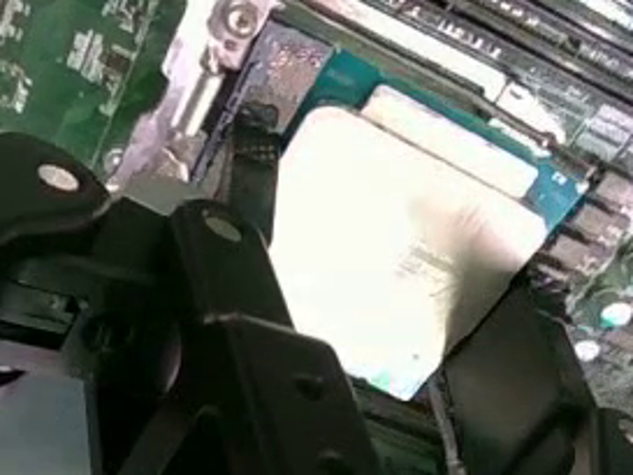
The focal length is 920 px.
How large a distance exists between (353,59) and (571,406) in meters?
0.059

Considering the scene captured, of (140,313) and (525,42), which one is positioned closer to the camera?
(140,313)

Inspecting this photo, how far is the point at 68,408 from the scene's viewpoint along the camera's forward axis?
0.839ft

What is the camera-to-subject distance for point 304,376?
86 mm

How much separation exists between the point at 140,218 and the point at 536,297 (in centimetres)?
6.6

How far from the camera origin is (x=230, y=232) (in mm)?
110

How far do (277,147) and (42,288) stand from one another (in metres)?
0.049

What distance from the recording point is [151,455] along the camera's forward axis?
94 mm

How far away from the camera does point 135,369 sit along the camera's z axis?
0.358ft

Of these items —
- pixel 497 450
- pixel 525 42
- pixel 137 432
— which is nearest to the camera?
pixel 137 432

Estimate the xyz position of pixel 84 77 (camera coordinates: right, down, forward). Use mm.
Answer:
(-57, -39, 230)

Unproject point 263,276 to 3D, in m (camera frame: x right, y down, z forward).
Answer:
(-0.006, 0.005, 0.104)

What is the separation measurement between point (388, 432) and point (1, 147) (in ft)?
0.660

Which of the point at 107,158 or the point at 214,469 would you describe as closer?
the point at 214,469

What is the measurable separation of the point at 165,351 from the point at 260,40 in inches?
5.10

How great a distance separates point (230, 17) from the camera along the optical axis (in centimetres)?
21.4

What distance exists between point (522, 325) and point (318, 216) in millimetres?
36

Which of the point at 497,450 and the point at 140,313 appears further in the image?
the point at 497,450

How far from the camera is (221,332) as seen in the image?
0.290ft

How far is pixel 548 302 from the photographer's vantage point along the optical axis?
0.482 ft

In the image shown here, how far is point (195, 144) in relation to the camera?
0.234m

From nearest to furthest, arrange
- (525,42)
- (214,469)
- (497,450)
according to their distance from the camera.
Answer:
1. (214,469)
2. (497,450)
3. (525,42)

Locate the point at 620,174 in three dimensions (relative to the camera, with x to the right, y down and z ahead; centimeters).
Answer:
(7.8, -1.6, 23.8)
